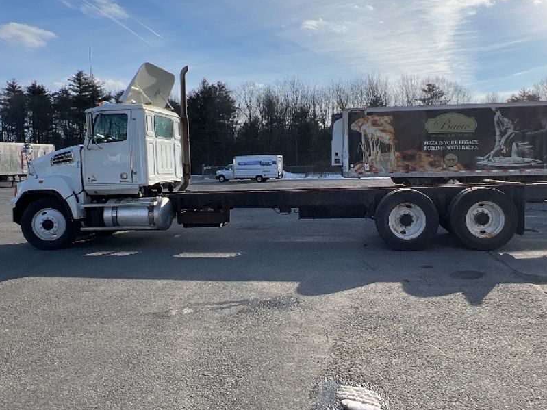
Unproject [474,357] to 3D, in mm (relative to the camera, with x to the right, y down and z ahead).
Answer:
(1782, 1351, 4205)

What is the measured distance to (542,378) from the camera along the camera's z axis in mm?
3772

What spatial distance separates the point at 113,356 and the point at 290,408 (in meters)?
1.91

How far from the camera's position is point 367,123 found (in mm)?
18442

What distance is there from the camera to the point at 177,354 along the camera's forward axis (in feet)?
14.9

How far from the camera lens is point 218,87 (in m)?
67.3

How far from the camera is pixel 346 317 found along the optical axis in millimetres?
5378

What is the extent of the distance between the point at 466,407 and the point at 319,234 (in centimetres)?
829

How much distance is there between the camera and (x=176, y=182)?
1184 centimetres

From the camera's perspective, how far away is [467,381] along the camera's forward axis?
378cm

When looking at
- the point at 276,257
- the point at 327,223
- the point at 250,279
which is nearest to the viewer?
the point at 250,279

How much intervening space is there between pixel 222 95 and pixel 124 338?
212ft

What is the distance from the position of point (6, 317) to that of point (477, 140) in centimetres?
1672

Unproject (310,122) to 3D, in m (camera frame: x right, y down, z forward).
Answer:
(5.14, -11.40, 66.27)

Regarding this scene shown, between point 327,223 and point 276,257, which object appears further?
point 327,223

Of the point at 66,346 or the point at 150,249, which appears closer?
the point at 66,346

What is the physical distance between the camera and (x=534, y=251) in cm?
883

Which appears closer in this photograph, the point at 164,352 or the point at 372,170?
the point at 164,352

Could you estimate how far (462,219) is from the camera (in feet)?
29.6

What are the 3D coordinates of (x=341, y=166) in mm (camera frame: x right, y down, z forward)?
(2766, -1565, 19463)

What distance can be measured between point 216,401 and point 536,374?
2.57 meters

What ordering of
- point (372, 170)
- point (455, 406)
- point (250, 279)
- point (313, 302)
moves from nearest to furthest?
point (455, 406) → point (313, 302) → point (250, 279) → point (372, 170)

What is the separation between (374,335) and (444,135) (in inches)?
589
